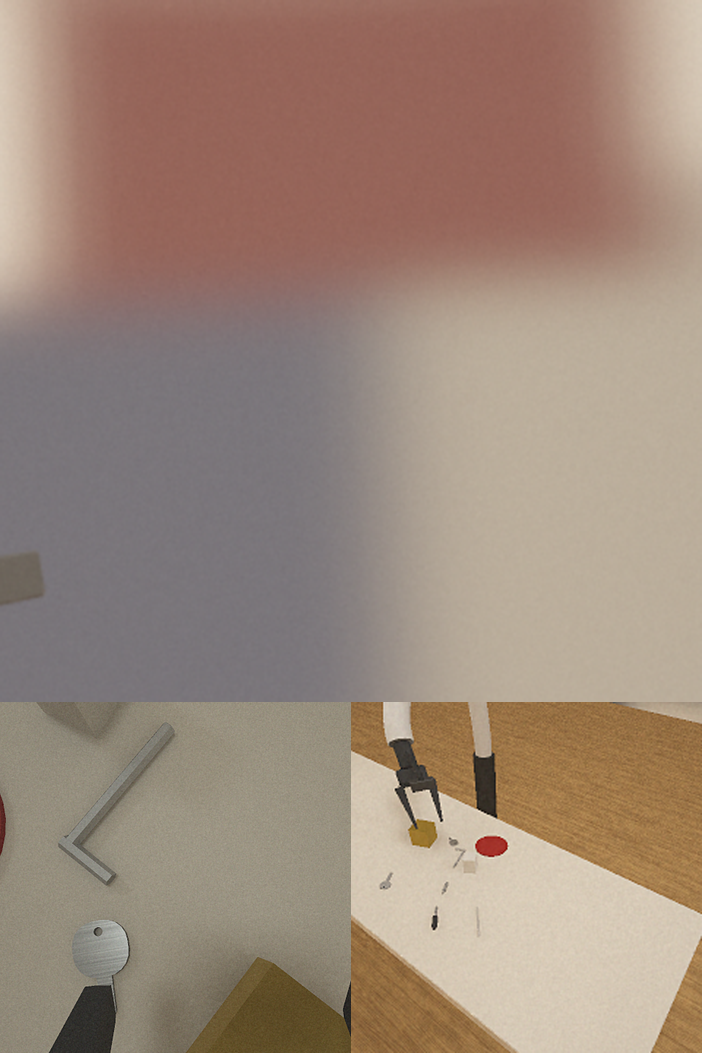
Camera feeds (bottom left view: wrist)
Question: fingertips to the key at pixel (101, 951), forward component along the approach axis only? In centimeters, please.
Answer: It's 6.0 centimeters.

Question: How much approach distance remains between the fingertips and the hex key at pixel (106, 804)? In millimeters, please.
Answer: 101 millimeters in the pointing direction.

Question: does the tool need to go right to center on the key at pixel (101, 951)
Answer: No

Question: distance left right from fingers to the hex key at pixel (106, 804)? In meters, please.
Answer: From here, 0.049 meters to the left.

